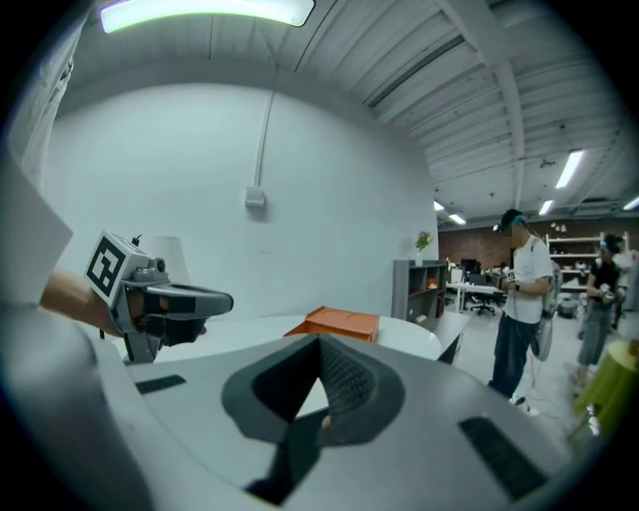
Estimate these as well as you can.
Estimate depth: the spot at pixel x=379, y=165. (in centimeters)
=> Roughly 107.8 centimeters from the viewpoint.
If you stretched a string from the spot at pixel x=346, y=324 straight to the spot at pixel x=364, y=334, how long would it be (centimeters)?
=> Roughly 7.6 centimeters.
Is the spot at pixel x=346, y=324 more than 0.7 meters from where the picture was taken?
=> no
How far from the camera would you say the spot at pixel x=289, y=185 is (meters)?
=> About 0.747 meters from the camera.
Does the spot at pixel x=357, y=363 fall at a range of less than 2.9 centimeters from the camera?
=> no
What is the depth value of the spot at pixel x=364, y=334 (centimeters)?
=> It's roughly 41.8 centimeters from the lens.
